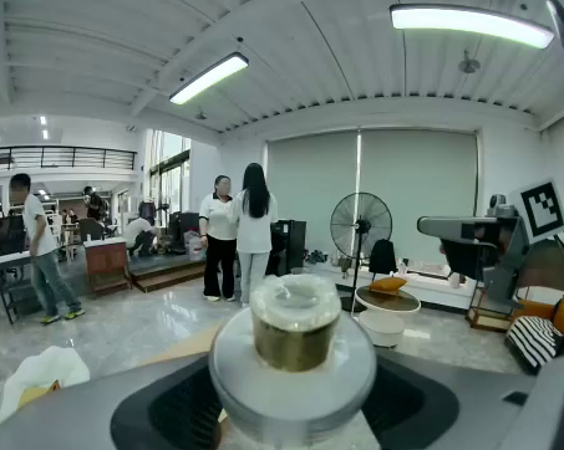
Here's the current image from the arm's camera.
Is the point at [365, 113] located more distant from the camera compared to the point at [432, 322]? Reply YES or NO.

YES

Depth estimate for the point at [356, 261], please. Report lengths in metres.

2.24 m

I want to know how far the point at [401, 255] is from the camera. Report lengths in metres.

2.58 m

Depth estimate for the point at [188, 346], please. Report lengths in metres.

0.80 m

